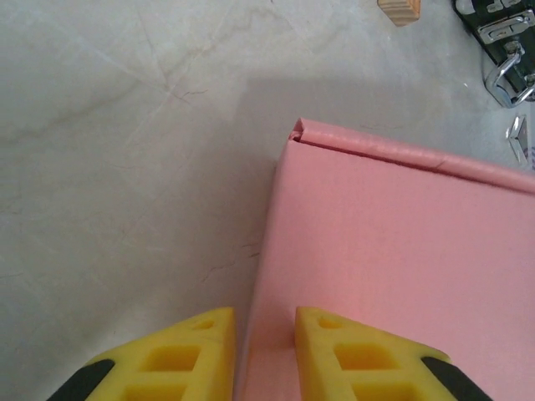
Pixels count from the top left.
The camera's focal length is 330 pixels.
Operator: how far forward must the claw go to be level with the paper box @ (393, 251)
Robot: 2.0 cm
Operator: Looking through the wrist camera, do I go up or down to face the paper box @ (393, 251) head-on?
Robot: up
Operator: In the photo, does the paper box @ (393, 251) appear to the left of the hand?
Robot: no
